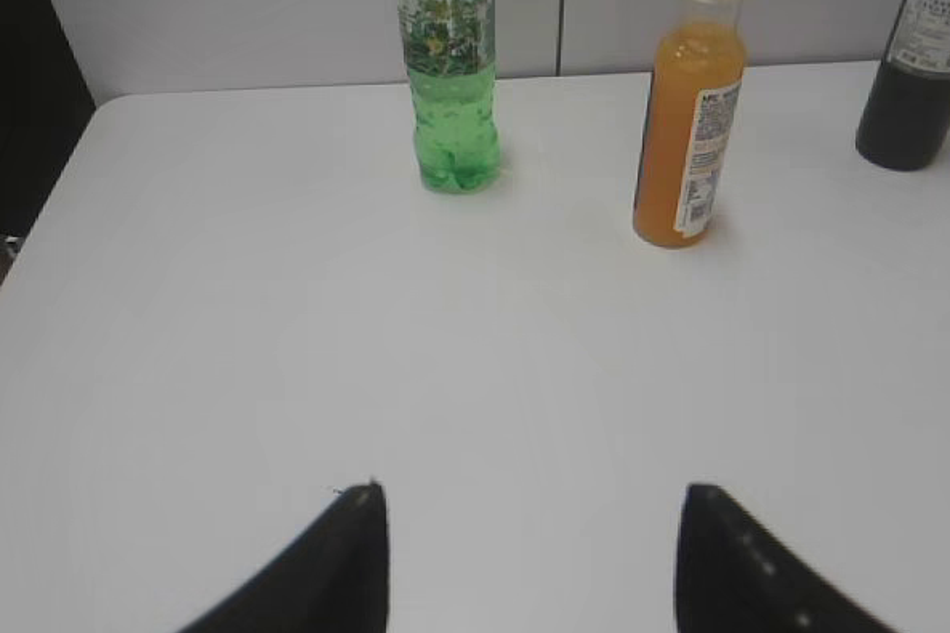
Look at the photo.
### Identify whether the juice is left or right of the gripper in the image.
Should be right.

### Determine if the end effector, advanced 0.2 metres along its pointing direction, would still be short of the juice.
yes

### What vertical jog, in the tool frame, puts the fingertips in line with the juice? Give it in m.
Move 0.016 metres up.

